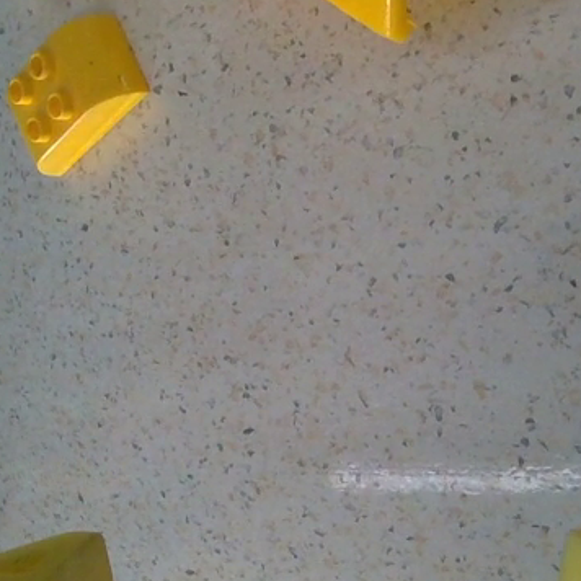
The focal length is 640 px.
- How long would the yellow brick @ (84,80) be if I held it up to a ruler?
- 0.053 m.
- Tell me the distance from the camera to the yellow brick @ (84,80).
- 0.225 m.
